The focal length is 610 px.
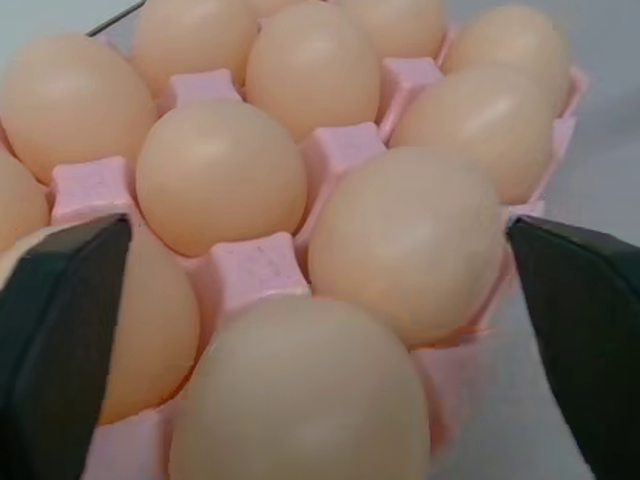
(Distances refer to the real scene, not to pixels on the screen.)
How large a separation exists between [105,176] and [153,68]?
0.168ft

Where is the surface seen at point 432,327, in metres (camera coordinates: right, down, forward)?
(0.021, 0.017, 0.119)

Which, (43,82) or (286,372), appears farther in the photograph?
(43,82)

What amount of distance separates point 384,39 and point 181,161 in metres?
0.10

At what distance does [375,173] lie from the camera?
0.12 metres

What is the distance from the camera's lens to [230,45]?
16.7cm

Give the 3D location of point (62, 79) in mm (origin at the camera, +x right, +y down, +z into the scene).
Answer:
(-63, -39, 142)

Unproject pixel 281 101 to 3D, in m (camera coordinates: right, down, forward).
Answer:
(-0.010, -0.037, 0.159)

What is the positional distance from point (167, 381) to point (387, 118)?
9.7 cm

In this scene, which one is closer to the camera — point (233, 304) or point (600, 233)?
point (600, 233)

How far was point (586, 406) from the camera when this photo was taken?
0.09 meters

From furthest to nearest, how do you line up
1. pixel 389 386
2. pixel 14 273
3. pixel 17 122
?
pixel 17 122, pixel 389 386, pixel 14 273

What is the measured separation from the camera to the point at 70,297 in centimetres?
7.3

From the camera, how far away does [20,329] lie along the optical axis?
6.5 centimetres

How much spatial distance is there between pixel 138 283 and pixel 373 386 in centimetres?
4.4

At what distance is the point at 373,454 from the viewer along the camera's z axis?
9.1cm

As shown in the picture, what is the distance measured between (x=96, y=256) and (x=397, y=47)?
13.4cm

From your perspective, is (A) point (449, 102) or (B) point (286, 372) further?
(A) point (449, 102)

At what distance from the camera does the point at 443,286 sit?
0.12m

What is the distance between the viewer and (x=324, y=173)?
0.468ft

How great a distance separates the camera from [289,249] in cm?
12.3

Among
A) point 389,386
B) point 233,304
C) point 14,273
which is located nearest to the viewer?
point 14,273

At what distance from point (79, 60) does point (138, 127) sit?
0.078 feet
